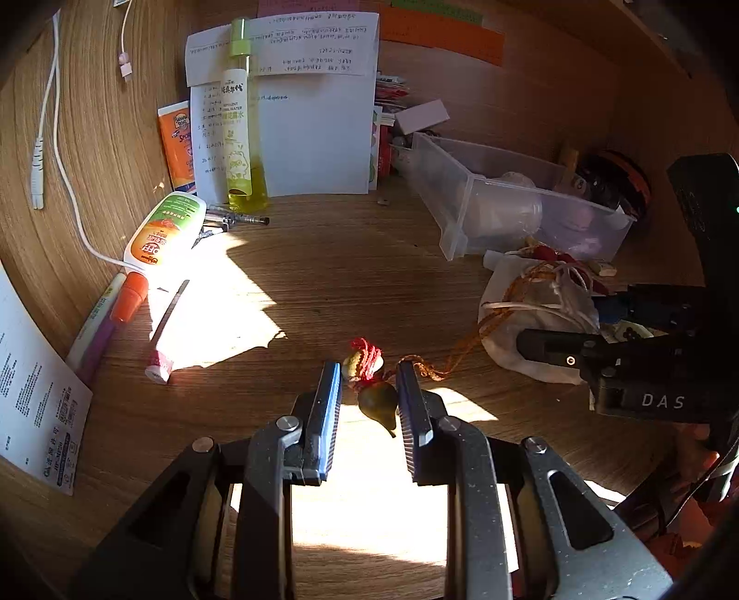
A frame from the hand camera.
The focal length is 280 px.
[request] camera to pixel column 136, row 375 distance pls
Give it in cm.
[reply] roughly 12.9 cm
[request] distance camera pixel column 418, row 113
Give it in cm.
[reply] roughly 31.2 cm
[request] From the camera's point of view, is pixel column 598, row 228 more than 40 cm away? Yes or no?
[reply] no
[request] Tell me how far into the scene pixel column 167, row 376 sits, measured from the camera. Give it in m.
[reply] roughly 0.126 m
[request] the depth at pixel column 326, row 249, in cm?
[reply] roughly 23.3 cm
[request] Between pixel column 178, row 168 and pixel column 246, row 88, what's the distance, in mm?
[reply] roughly 122 mm
